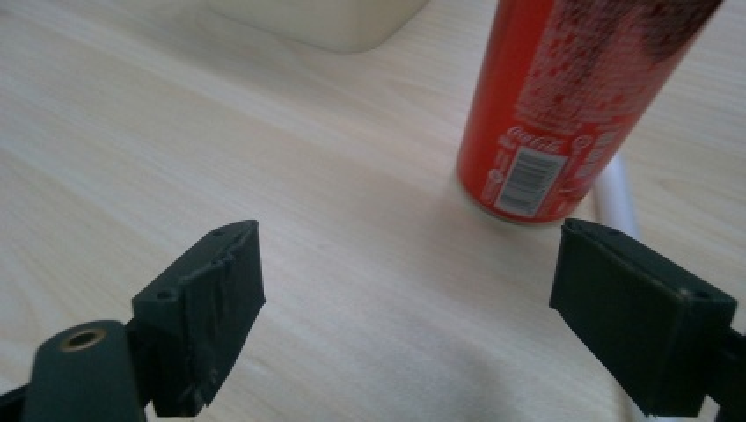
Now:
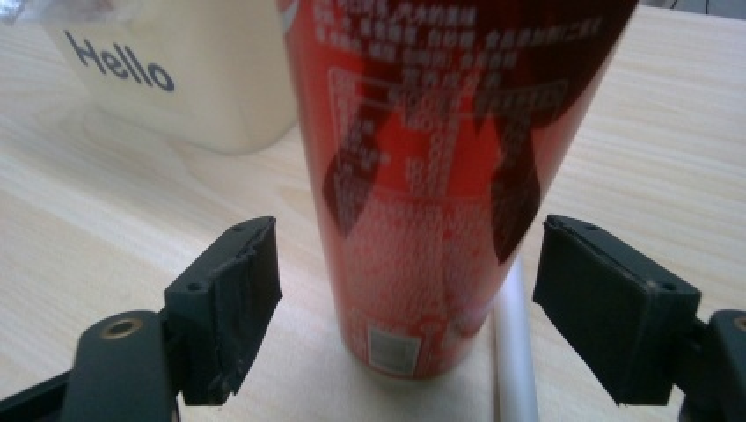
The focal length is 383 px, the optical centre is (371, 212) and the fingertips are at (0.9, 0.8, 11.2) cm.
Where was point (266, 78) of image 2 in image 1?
out of view
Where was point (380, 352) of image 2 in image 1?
[517, 183]
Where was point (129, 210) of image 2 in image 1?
[253, 89]
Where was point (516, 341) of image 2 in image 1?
[620, 205]
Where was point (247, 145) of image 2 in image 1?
[356, 44]
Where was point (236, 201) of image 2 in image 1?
[349, 88]
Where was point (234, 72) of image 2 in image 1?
out of view
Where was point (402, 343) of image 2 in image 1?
[545, 166]
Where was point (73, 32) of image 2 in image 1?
out of view
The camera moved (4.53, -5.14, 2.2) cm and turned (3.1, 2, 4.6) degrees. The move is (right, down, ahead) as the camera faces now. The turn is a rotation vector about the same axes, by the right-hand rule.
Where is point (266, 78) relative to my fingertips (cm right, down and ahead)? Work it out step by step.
In image 1: out of view, so can't triangulate
Estimated depth ≈ 20.0 cm
Right of the camera = (x − centre x) × depth / focal length = (266 − 371) × 20.0 / 383 = -5.5 cm
Down from the camera = (y − centre y) × depth / focal length = (78 − 212) × 20.0 / 383 = -7.0 cm
Offset = (right, down, depth) − fingertips = (-5.5, -7.0, 20.0) − (0.9, 0.8, 11.2) = (-6.4, -7.8, 8.8) cm
Between the fingers? no
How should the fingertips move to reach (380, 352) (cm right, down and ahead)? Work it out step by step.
In image 1: (517, 183)
Lens distortion: small
Corrected for the turn = (517, 183) rotated by (-3.1, -2, -4.6) degrees = (500, 193)
Shift in y = 193 − 352 = -159 px
Pixels from centre = 193 − 212 = -19 px
Depth = (focal length × move down − pixels from centre × move ahead) / shift = (383 × (-5.14) − (-19) × 2.2) / (-159) = (-1968.62 − (-41.8)) / (-159) = -1926.82 / (-159) = 12.1 cm
Right of the camera = (x − centre x) × depth / focal length = (380 − 371) × 12.1 / 383 = 0.3 cm
Down from the camera = (y − centre y) × depth / focal length = (352 − 212) × 12.1 / 383 = 4.4 cm
Offset = (right, down, depth) − fingertips = (0.3, 4.4, 12.1) − (0.9, 0.8, 11.2) = (-0.6, 3.6, 0.9) cm
Between the fingers? no
